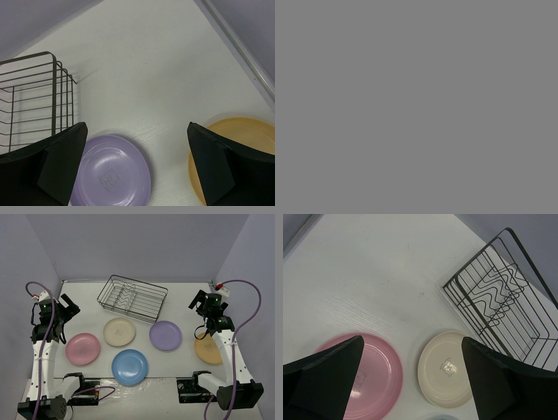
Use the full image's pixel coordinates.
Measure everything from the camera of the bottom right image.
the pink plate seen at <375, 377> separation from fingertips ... 27.0cm
